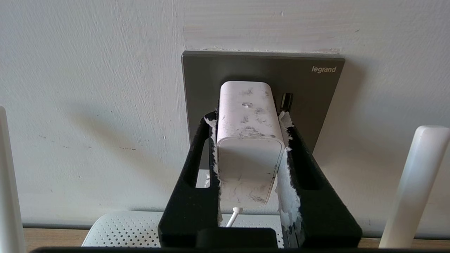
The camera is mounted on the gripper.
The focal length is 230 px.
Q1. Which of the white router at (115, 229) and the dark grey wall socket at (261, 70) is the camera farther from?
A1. The more distant is the white router.

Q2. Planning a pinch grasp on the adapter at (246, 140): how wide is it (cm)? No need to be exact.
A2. Best guess: 3cm.

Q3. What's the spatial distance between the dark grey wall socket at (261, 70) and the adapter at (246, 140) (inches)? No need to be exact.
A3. Looks like 2in.

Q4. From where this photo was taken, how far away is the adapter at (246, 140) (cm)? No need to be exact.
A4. Estimated at 10cm.

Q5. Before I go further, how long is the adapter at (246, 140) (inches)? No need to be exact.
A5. Roughly 3in at its longest.

